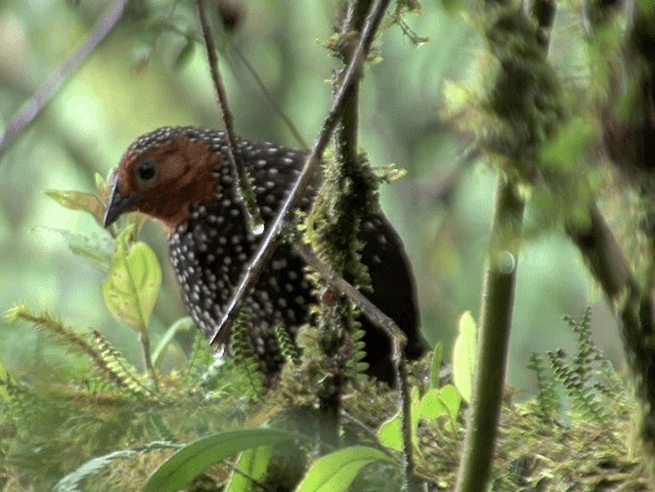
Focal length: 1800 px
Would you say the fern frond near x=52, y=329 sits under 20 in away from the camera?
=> No.
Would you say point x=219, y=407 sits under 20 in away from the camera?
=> No.
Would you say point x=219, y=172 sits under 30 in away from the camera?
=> No.
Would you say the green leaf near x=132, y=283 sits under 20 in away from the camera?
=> No.
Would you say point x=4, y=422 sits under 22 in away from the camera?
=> No.
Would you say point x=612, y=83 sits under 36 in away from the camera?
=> Yes.
